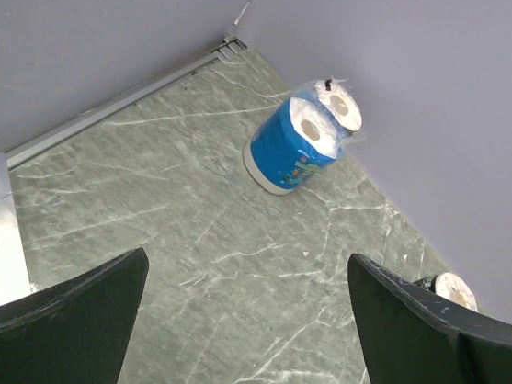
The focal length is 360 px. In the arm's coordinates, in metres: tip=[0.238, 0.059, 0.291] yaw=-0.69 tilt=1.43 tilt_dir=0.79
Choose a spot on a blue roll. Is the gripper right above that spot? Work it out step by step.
Blue roll: at (296, 143)
Where the gripper would land: (97, 350)
Gap right in the picture ≈ 0.170 m
Gap up in the picture ≈ 0.267 m
Picture right, in the arm's axes = (cos(yaw), sin(yaw)) = (cos(-0.69), sin(-0.69)) = (0.771, -0.637)
Picture up, in the arm's axes = (-sin(yaw), cos(yaw)) = (0.637, 0.771)
Move = gap right · picture right + gap up · picture up = 0.170 · (0.771, -0.637) + 0.267 · (0.637, 0.771) = (0.301, 0.098) m
New position = tip + move = (0.238, 0.059) + (0.301, 0.098) = (0.539, 0.157) m
Distance to move = √(0.301² + 0.098²) = 0.317 m
Lined up (within 0.02 m)? 0.317 ≥ 0.02, so no
